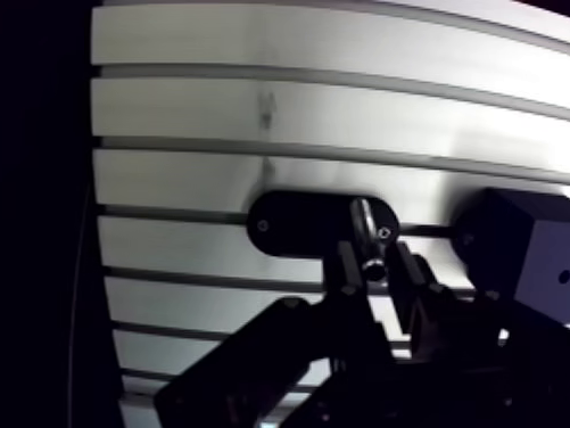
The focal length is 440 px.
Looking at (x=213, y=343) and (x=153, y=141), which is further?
(x=213, y=343)

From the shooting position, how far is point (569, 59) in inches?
10.17

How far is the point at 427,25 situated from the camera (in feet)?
0.84

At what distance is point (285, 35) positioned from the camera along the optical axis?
26.2 cm

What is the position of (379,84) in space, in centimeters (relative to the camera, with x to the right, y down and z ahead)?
(6.2, -8.6, 27.7)

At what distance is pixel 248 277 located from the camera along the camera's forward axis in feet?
1.04

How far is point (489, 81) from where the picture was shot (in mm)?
267

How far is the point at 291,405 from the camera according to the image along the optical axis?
35.5cm

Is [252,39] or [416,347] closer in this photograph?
[416,347]

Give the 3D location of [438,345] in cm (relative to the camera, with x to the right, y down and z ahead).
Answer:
(4.2, 3.6, 11.0)

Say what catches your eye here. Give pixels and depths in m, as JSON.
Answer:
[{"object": "flat black oval holder", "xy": [294, 224], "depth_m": 0.289}]

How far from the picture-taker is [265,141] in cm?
28.9

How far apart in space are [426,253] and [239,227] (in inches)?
5.41

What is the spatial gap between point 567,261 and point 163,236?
27.7 centimetres

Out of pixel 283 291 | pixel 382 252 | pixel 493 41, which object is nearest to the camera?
pixel 382 252

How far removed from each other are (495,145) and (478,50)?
6.8 centimetres

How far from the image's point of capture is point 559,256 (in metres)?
0.23

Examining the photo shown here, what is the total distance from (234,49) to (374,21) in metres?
0.09
